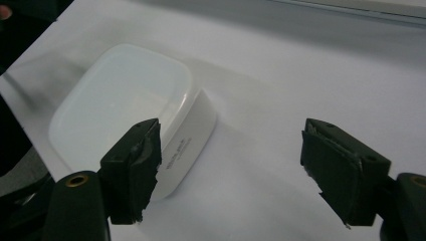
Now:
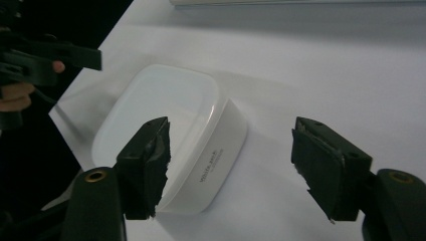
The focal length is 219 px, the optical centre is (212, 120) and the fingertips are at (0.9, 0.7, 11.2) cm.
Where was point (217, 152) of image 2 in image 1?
[185, 140]
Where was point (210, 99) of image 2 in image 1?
[182, 88]
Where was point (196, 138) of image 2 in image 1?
[165, 125]
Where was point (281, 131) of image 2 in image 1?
[252, 124]
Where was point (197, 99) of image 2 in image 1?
[169, 86]
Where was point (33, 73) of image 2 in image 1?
out of view
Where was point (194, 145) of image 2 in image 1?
[163, 132]
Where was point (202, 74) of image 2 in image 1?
[176, 61]
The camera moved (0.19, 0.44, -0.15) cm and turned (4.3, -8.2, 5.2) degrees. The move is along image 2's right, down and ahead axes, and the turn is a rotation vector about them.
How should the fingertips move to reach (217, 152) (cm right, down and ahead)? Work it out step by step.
Same point in image 1: (185, 140)
Lens distortion: small
Without the rotation = (185, 140) rotated by (-4.3, 8.2, -5.2) degrees = (219, 157)
Parallax in y = 157 − 152 = 5 px, too small to triangulate
Estimated depth ≈ 17.3 cm
Right of the camera = (x − centre x) × depth / focal length = (217 − 212) × 17.3 / 219 = 0.4 cm
Down from the camera = (y − centre y) × depth / focal length = (152 − 120) × 17.3 / 219 = 2.5 cm
Offset = (right, down, depth) − fingertips = (0.4, 2.5, 17.3) − (0.9, 0.7, 11.2) = (-0.5, 1.8, 6.1) cm
Between the fingers? no
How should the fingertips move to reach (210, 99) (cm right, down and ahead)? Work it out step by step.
Same point in image 1: (182, 88)
Lens distortion: small
Without the rotation = (182, 88) rotated by (-4.3, 8.2, -5.2) degrees = (212, 106)
Parallax in y = 106 − 99 = 7 px, too small to triangulate
Estimated depth ≈ 15.2 cm
Right of the camera = (x − centre x) × depth / focal length = (210 − 212) × 15.2 / 219 = -0.1 cm
Down from the camera = (y − centre y) × depth / focal length = (99 − 120) × 15.2 / 219 = -1.5 cm
Offset = (right, down, depth) − fingertips = (-0.1, -1.5, 15.2) − (0.9, 0.7, 11.2) = (-1.0, -2.2, 4.0) cm
Between the fingers? no
